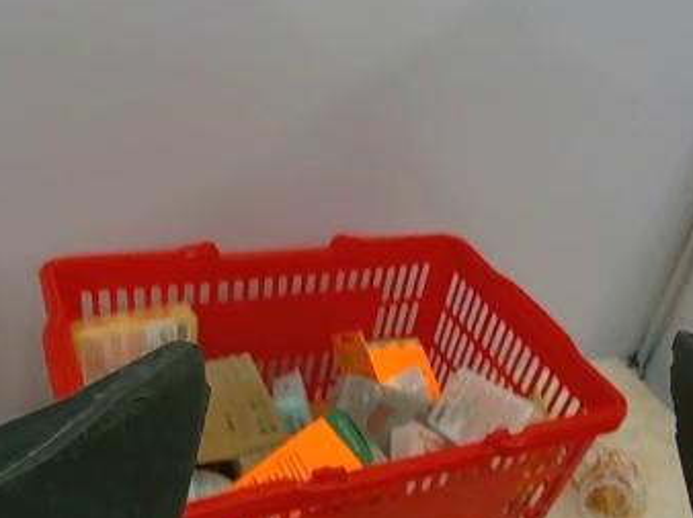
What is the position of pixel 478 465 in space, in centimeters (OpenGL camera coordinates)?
(10.5, -16.4, -63.0)

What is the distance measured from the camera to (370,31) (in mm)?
796

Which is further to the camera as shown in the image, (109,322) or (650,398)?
(650,398)

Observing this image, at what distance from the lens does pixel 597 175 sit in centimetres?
101.0

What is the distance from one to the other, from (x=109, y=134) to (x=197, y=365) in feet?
2.163

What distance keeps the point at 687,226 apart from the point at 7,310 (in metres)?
0.884

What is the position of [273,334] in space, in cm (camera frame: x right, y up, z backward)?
(-7.4, -7.9, -85.1)

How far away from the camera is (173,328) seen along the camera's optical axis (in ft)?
2.550

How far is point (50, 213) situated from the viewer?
0.785m

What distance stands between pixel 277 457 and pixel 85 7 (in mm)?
409

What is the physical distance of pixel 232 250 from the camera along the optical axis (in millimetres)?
878

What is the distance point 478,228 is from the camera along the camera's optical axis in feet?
3.232

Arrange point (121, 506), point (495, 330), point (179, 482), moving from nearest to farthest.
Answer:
1. point (121, 506)
2. point (179, 482)
3. point (495, 330)

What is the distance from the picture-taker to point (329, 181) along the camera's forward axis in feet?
2.866

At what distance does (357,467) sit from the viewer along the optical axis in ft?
1.895

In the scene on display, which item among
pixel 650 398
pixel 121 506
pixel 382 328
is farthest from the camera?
pixel 650 398

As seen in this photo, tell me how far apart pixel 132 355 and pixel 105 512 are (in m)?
0.675

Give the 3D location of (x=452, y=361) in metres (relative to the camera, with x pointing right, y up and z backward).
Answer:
(0.119, -0.115, -0.895)

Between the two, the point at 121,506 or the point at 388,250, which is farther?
the point at 388,250

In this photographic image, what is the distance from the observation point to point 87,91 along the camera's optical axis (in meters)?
0.736

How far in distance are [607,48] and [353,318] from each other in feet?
1.412

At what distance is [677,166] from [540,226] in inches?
8.66

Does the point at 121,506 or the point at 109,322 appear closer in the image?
the point at 121,506
